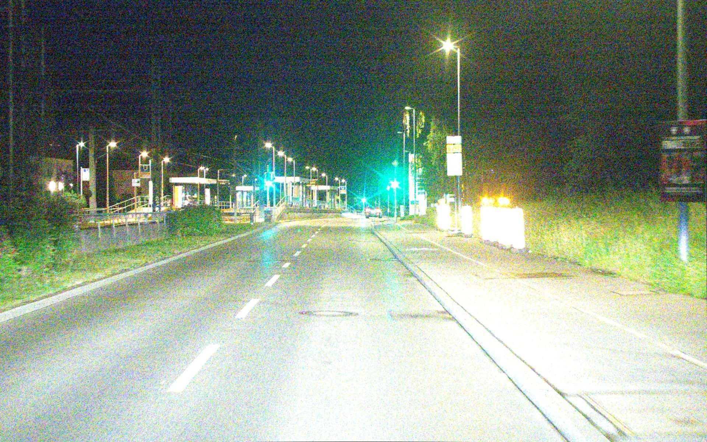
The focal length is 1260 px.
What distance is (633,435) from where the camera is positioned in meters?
7.74

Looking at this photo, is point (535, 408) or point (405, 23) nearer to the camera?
point (535, 408)

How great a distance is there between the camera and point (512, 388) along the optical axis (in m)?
10.3

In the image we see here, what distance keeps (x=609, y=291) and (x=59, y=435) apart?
483 inches

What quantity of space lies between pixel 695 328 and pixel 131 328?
6355 mm

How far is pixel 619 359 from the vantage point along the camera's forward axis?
1130 centimetres

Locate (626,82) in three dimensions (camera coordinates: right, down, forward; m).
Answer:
(10.80, -5.22, 49.40)

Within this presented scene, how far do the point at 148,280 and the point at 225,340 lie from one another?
9.48 metres

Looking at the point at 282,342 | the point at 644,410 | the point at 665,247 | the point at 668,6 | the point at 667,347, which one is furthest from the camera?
the point at 668,6

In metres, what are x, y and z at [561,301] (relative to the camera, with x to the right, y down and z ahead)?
(2.95, 1.18, 17.69)

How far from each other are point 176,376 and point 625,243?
16.5 m

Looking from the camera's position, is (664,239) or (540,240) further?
(540,240)

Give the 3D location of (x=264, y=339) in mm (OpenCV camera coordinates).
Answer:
(-932, 1318, 13659)

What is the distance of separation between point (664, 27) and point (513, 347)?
35867mm

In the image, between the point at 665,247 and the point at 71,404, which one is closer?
the point at 71,404

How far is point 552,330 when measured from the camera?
45.5 ft

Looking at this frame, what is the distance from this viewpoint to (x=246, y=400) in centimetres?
959

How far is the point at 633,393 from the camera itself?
9.49m

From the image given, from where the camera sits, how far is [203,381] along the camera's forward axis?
10.6 meters

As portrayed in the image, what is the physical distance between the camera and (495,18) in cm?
7005

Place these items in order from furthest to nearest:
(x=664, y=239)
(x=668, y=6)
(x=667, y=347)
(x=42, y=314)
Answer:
(x=668, y=6)
(x=664, y=239)
(x=42, y=314)
(x=667, y=347)

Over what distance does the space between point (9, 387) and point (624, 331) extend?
6646 millimetres

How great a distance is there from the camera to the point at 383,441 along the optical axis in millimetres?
8063
